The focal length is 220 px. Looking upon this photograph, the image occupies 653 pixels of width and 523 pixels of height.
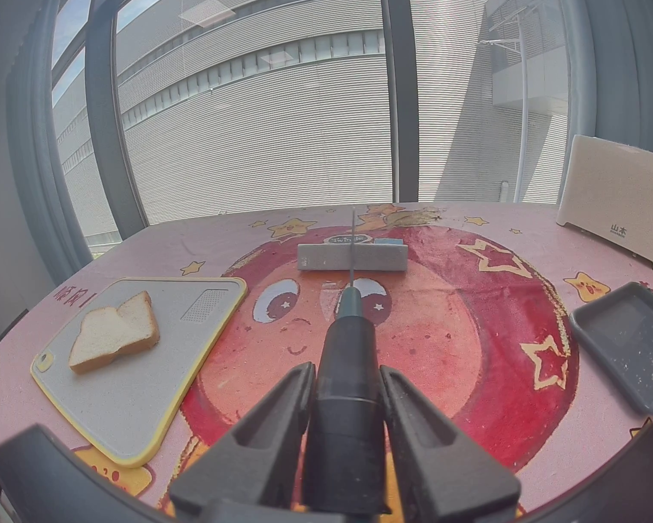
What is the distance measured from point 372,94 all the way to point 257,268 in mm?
740

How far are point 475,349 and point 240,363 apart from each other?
6.53 inches

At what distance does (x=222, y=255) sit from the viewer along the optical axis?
322mm

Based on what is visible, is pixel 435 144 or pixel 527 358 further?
pixel 435 144

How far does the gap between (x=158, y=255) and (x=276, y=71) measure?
75.5 centimetres

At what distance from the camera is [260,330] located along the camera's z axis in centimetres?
18.0

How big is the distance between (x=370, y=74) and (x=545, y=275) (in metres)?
0.803

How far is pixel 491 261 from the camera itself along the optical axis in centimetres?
21.6

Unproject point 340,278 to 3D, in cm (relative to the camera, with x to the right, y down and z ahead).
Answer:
(1.4, 1.8, 23.1)

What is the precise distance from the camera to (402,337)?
154mm

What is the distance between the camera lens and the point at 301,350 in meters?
0.158

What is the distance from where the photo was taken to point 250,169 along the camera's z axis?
88.0 centimetres

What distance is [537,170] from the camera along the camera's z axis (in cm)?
56.6

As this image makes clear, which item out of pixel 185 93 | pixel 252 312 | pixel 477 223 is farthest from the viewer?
pixel 185 93

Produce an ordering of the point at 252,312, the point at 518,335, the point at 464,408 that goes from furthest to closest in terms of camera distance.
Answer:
the point at 252,312, the point at 518,335, the point at 464,408

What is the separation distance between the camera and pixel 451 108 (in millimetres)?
566

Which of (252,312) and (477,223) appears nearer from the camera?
(252,312)

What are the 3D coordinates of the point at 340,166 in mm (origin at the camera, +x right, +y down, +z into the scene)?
(47, -359, 808)

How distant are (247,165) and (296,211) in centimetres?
57.1

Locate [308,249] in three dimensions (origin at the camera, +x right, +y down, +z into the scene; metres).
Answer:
(-0.020, -0.012, 0.243)

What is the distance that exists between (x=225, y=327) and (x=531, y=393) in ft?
0.758

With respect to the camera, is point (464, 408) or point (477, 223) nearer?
point (464, 408)

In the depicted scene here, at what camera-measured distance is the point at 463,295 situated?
179 mm
